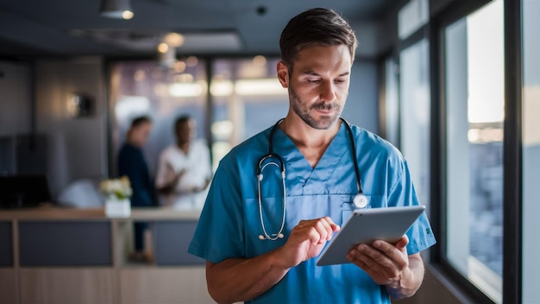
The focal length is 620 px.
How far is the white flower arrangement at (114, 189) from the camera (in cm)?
376.6
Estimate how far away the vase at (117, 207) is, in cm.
376.2
